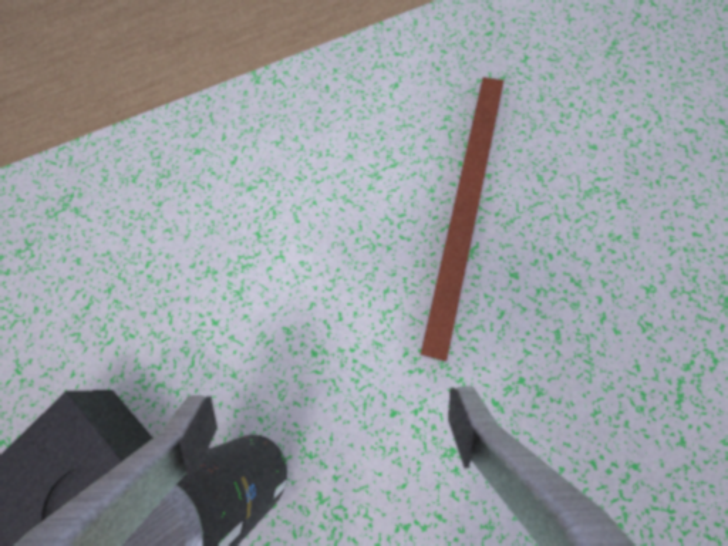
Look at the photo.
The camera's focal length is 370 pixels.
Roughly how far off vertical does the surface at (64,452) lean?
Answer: 90°
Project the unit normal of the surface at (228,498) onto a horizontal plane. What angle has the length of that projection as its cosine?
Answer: 0°
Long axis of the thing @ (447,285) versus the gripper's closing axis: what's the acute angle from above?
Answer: 73°
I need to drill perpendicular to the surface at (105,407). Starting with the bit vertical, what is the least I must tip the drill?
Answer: 90°
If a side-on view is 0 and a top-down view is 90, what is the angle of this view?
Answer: 73°
